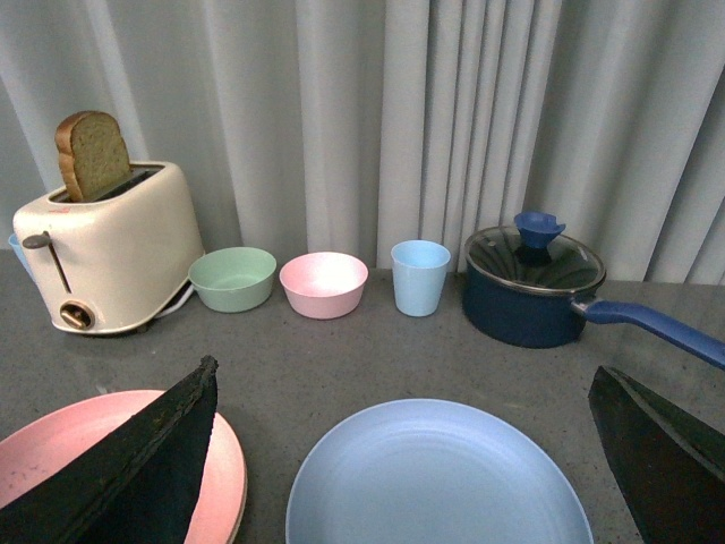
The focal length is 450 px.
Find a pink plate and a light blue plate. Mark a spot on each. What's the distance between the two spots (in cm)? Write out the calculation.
Pink plate: pixel (43, 447), depth ≈ 38.6 cm
Light blue plate: pixel (419, 470), depth ≈ 39.0 cm
Difference across the image ≈ 32.6 cm
Depth difference = 39.0 − 38.6 = 0.4 cm
Distance = √(difference across the image² + depth difference²) = √(32.6² + 0.4²) = 32.6 cm
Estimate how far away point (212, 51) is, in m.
0.550
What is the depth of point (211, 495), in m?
0.356
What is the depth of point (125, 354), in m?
0.527
